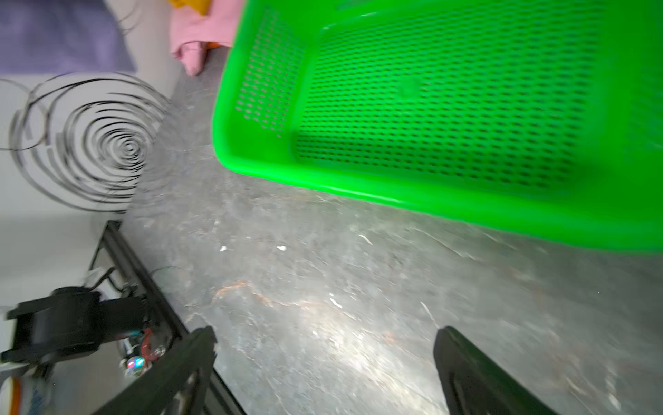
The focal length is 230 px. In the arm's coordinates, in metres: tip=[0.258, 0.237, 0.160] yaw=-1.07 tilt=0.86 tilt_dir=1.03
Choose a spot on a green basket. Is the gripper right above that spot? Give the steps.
Green basket: pixel (484, 113)
Spot straight below the gripper: (404, 300)
Offset right in the picture ≈ 0.084 m
Offset up in the picture ≈ 0.158 m
Picture right, in the arm's axes = (cos(yaw), sin(yaw)) = (cos(-1.07), sin(-1.07)) = (0.480, -0.877)
Picture up, in the arm's axes = (-sin(yaw), cos(yaw)) = (0.877, 0.480)
Move = offset right * picture right + offset up * picture up = 0.084 * (0.480, -0.877) + 0.158 * (0.877, 0.480) = (0.179, 0.002) m
New position = tip + move = (0.258, 0.237) + (0.179, 0.002) = (0.437, 0.239) m
Distance to move = sqrt(0.179^2 + 0.002^2) = 0.179 m
Lined up (within 0.02 m)? 0.179 >= 0.02, so no
